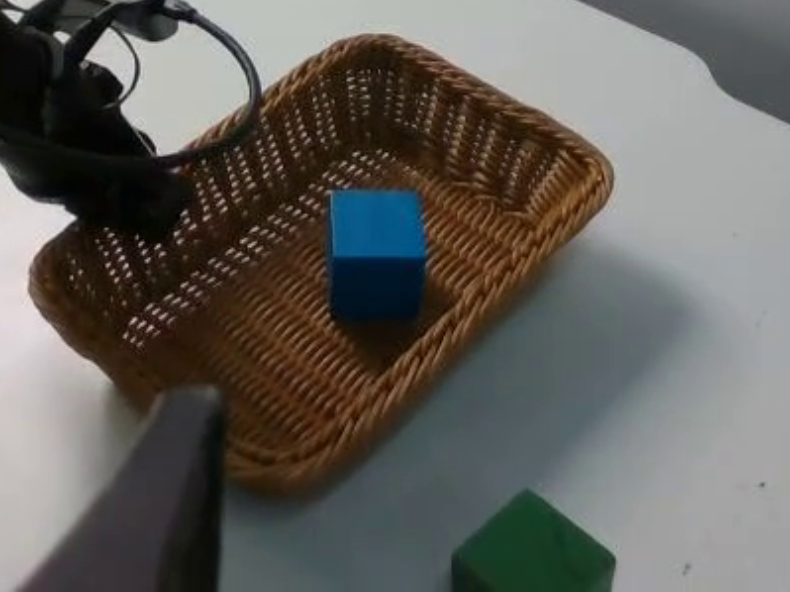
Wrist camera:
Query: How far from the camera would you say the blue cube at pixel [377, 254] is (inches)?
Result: 25.1 in
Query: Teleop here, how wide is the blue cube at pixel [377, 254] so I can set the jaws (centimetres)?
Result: 5.1 cm
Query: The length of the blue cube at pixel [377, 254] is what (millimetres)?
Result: 73 mm
